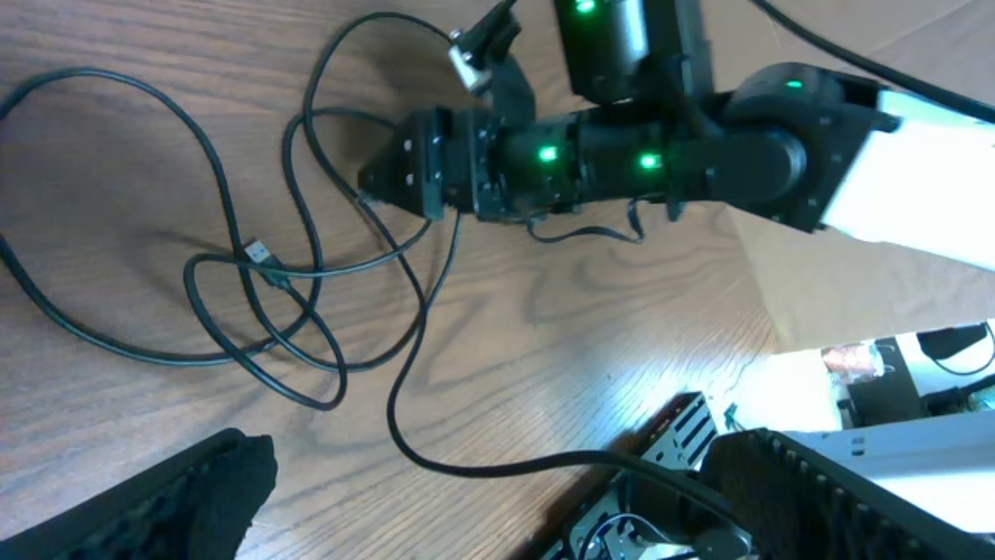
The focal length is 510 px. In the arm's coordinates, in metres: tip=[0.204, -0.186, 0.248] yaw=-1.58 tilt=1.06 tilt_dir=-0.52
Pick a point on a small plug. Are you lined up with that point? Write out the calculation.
Small plug: pixel (254, 249)
Spot straight below the gripper: (185, 481)
Offset right in the image ≈ 0.008 m
Offset up in the image ≈ 0.143 m
Image right, in the arm's axes = (cos(yaw), sin(yaw)) = (cos(-1.58), sin(-1.58)) = (-0.009, -1.000)
Image up, in the arm's axes = (-sin(yaw), cos(yaw)) = (1.000, -0.009)
Move = offset right × image right + offset up × image up = 0.008 × (-0.009, -1.000) + 0.143 × (1.000, -0.009) = (0.143, -0.009) m
Goal = tip + move = (0.204, -0.186) + (0.143, -0.009) = (0.347, -0.195) m
Distance to move = √(0.143² + (-0.009)²) = 0.143 m
Lined up (within 0.02 m)? 0.143 ≥ 0.02, so no
